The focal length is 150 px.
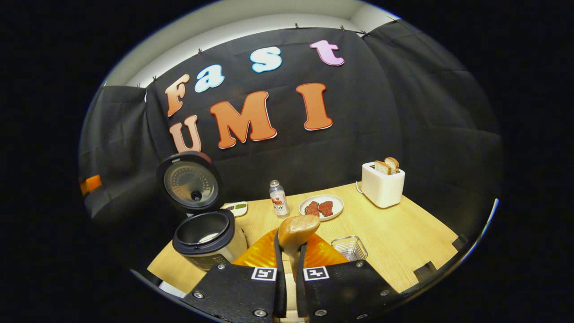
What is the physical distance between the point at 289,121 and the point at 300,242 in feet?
2.417

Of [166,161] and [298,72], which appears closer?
[166,161]

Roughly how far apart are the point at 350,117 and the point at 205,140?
89.2cm

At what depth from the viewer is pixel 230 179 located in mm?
864

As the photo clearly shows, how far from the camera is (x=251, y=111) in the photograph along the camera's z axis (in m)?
0.734

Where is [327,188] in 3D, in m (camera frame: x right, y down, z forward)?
(0.244, 0.167, 0.866)

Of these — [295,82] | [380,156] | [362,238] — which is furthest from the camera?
[380,156]

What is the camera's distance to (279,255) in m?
0.087

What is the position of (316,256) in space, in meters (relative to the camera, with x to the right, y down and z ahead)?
(0.020, 0.077, 0.084)

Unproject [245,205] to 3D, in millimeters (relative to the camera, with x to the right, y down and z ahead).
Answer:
(-248, 270, 779)

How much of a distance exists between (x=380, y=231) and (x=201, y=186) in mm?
634

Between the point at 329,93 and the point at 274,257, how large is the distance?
2.791ft

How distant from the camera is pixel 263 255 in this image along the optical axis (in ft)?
0.280

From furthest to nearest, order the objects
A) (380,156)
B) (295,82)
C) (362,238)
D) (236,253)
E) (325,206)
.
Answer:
1. (380,156)
2. (295,82)
3. (325,206)
4. (362,238)
5. (236,253)

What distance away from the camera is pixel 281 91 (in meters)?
0.704

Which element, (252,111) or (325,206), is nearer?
(325,206)

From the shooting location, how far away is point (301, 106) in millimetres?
728

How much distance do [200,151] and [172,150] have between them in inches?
12.10

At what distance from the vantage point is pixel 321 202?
0.667 meters

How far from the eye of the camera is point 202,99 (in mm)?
710

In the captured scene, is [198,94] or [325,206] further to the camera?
[198,94]

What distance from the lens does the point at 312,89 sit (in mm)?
695

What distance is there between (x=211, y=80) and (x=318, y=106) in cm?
70.8
